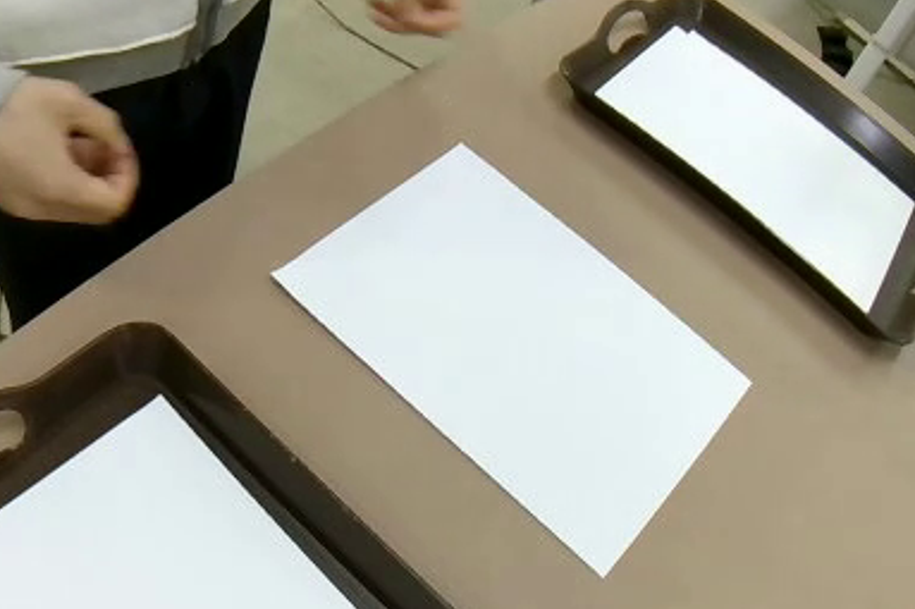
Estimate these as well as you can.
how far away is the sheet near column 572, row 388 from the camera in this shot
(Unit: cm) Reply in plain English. From the lens, the sheet near column 572, row 388 is about 58.0 centimeters away.
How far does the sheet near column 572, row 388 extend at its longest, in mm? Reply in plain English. End to end, the sheet near column 572, row 388 spans about 293 millimeters.
